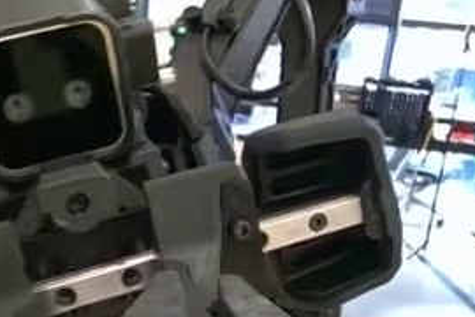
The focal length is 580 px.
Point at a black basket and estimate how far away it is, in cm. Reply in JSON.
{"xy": [396, 99], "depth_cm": 379.4}
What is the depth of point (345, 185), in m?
0.180
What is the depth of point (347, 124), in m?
0.169
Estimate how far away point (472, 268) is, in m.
3.713
